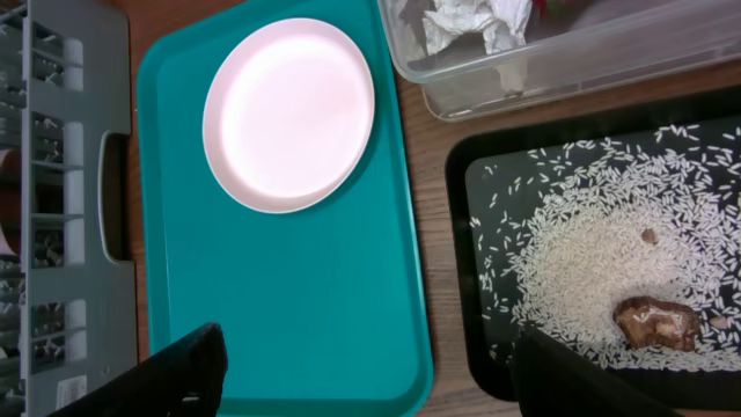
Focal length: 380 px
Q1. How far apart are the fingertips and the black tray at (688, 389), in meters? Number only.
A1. 0.277

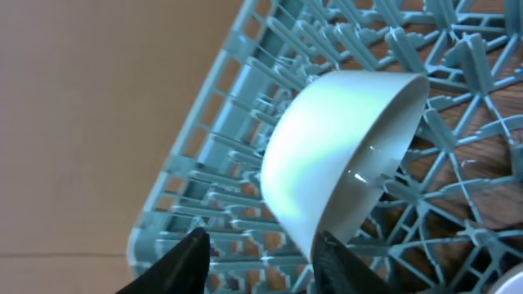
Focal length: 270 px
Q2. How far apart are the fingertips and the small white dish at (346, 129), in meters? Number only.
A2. 0.058

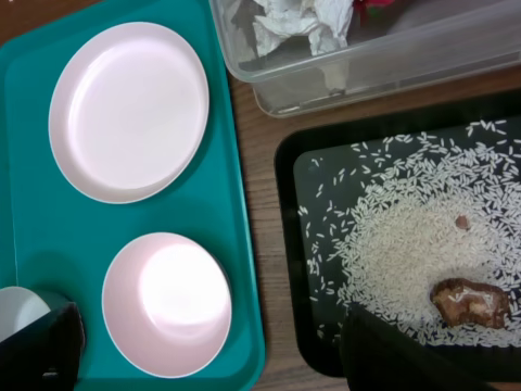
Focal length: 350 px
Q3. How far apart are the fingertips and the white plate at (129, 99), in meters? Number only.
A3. 0.319

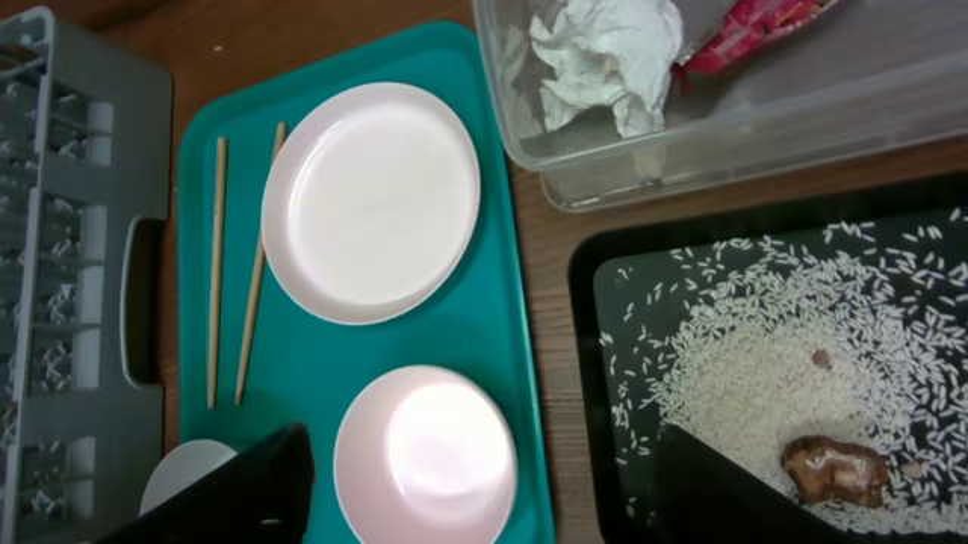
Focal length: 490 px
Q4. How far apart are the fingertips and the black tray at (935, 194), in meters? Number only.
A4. 0.304

